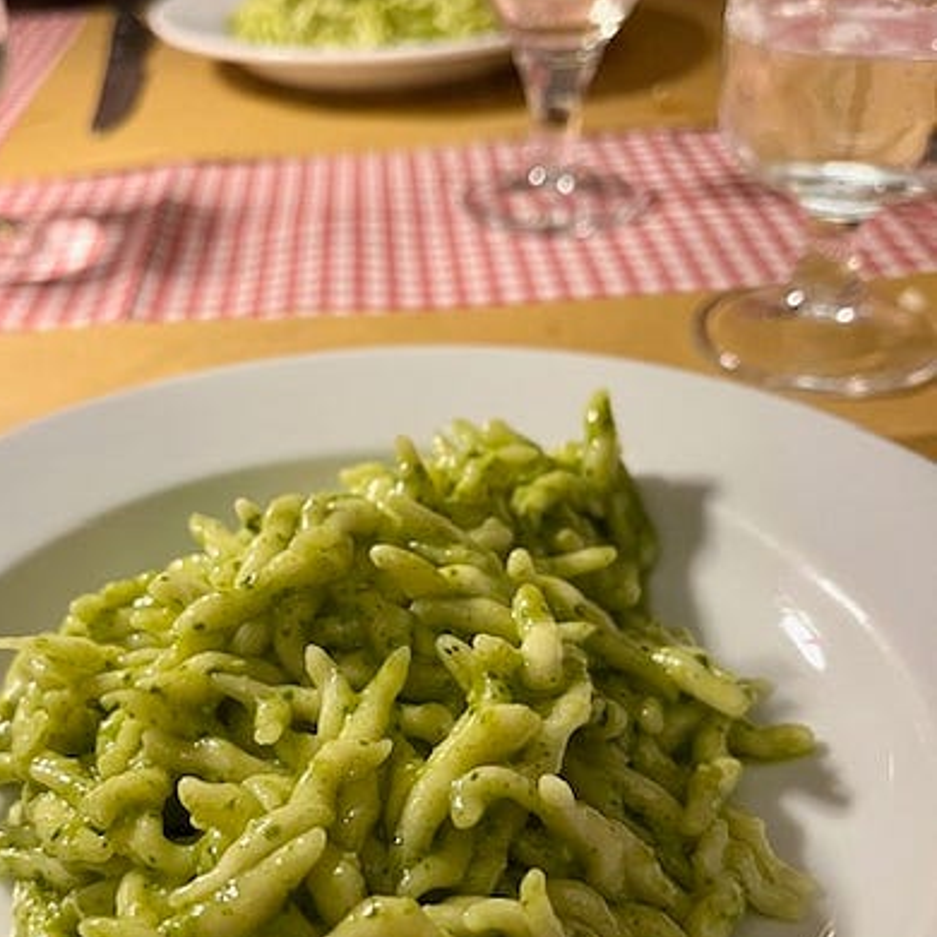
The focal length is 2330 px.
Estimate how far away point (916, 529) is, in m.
1.06
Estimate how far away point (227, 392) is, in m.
1.19
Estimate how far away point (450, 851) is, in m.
0.94
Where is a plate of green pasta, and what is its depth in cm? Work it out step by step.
Pixel: (339, 20)
Endpoints: (147, 10), (503, 34)
Size in the image = sqrt((503 - 147)^2 + (34 - 10)^2) = 357 px
True size: about 25.0 cm
Depth = focal length * true size / size in the image = 2330 * 25.0 / 357 = 163.2 cm
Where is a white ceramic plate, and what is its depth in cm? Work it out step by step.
Pixel: (315, 68)
Endpoints: (147, 20), (503, 58)
Size in the image = sqrt((503 - 147)^2 + (58 - 20)^2) = 358 px
True size: about 24.4 cm
Depth = focal length * true size / size in the image = 2330 * 24.4 / 358 = 158.8 cm
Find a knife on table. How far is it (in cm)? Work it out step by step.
Pixel: (123, 70)
Endpoints: (106, 130), (135, 13)
Size in the image = sqrt((135 - 106)^2 + (130 - 13)^2) = 121 px
True size: about 8.9 cm
Depth = focal length * true size / size in the image = 2330 * 8.9 / 121 = 171.4 cm
